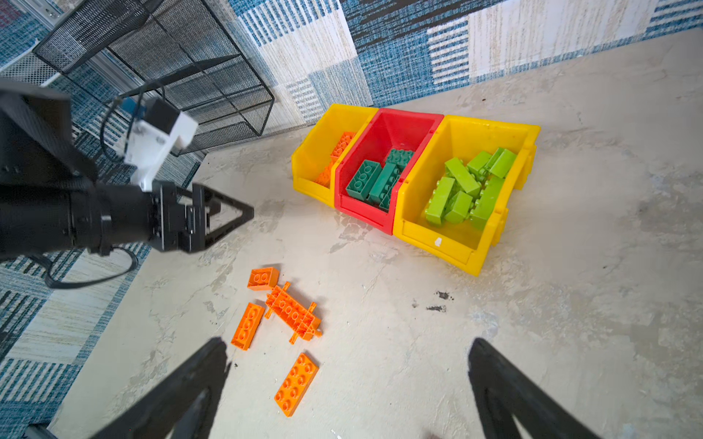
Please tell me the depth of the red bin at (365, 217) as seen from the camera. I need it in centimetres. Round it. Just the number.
39

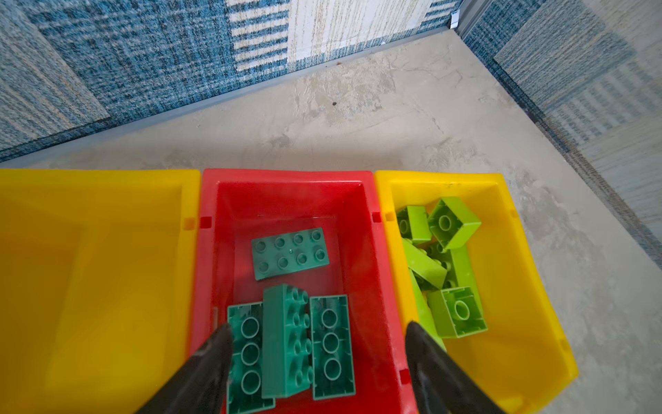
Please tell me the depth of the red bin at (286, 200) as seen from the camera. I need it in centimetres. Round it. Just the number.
19

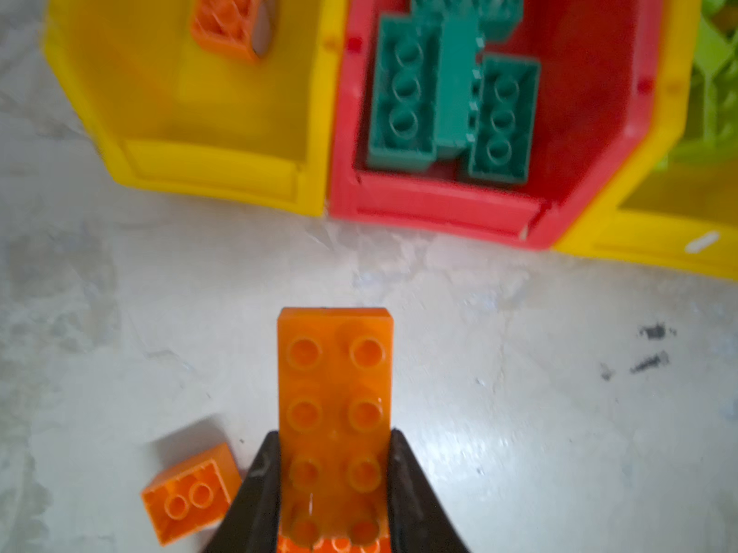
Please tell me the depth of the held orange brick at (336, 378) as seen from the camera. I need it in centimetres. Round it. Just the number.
8

